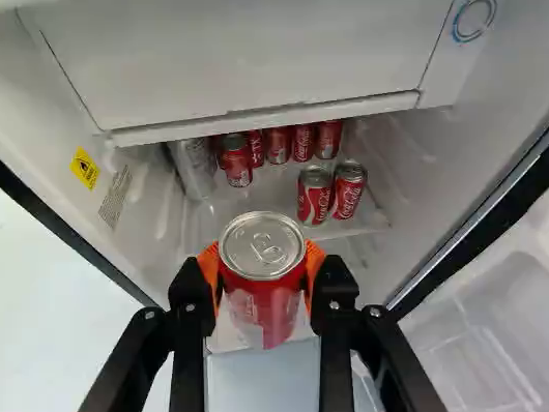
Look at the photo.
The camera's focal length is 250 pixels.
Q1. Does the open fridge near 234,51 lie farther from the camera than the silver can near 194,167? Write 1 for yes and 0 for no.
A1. 0

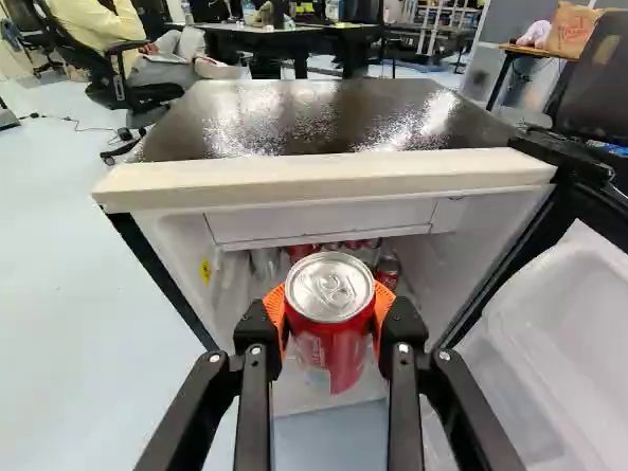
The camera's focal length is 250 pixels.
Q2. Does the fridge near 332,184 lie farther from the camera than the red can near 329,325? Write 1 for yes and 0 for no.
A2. 1

